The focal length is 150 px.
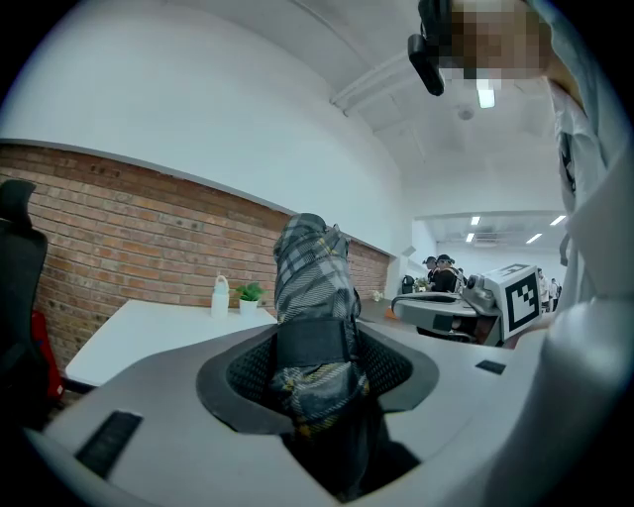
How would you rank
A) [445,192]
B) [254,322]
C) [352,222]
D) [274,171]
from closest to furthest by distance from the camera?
[254,322] < [274,171] < [352,222] < [445,192]

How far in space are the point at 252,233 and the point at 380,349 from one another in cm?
101.2

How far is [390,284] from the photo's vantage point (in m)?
2.31

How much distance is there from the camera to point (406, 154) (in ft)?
7.03

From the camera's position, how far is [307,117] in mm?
1014

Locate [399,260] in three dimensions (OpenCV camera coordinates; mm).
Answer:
(1350, 130, 2293)

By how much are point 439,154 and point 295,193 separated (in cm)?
291.4

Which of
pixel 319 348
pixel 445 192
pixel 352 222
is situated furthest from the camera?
pixel 445 192

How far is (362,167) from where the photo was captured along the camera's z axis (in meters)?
1.55

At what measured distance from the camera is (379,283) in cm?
220.7

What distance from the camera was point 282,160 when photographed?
2.969 feet

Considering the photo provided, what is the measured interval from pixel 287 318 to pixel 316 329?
2.2cm

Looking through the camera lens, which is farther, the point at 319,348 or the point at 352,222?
the point at 352,222

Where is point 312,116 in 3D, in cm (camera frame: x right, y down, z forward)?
(-4.9, -121.1, 104.9)

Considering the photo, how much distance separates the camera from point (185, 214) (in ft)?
2.21

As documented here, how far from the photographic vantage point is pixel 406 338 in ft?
0.25

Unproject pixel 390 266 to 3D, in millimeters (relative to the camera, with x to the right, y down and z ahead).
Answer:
(1222, 233, 2363)

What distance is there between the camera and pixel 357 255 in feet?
5.76

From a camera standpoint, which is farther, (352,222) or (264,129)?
(352,222)

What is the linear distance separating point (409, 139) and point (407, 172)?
0.72 meters

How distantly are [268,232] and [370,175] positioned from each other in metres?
1.45

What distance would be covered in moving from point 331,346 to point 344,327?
1.5 cm

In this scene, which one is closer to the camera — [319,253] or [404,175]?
[319,253]
